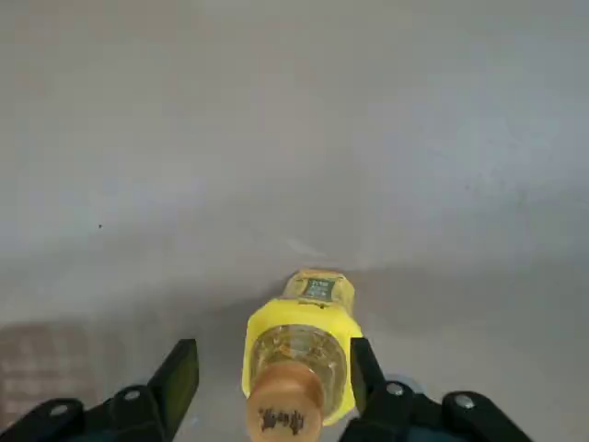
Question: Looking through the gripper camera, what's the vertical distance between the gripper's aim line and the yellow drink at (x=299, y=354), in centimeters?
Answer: down 0.3

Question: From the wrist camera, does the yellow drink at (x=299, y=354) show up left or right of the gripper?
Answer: right

